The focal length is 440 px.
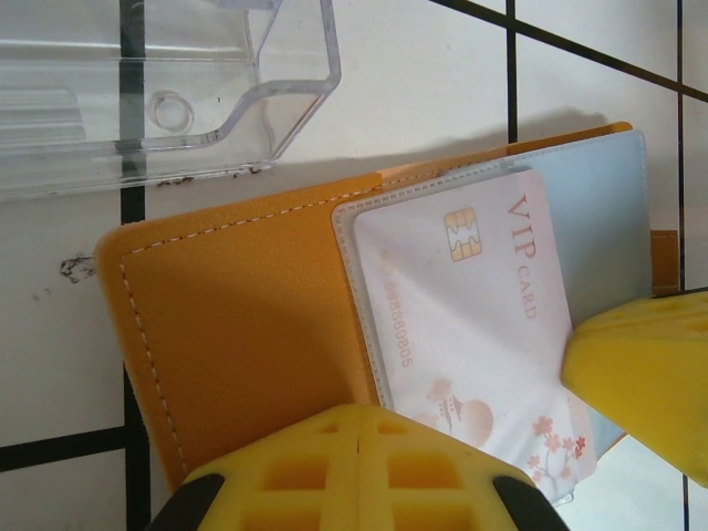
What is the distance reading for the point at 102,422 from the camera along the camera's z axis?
7.6cm

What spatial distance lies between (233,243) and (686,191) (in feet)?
0.62

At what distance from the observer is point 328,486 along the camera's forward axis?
6.2 centimetres

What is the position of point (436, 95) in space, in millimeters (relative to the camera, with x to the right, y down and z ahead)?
(22, -45, 113)

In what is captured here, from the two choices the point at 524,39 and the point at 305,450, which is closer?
the point at 305,450

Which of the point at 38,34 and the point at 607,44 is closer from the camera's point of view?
the point at 38,34

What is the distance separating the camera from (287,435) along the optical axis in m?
0.08

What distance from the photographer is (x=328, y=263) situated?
8.7cm

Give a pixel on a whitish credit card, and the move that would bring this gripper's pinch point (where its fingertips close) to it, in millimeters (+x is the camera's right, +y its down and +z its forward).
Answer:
[476,321], offset (28, -22, 9)

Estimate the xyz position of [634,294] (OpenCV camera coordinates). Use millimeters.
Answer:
(86, 8, 132)

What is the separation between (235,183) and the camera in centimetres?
8.6

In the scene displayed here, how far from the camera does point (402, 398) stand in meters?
0.10

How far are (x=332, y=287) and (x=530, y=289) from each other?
0.05m

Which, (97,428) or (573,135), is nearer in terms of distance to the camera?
(97,428)

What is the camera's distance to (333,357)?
0.09 metres

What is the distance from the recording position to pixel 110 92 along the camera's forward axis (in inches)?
2.97

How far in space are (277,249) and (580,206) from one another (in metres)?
0.09

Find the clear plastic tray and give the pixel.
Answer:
(166, 110)

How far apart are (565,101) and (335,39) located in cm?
8.3
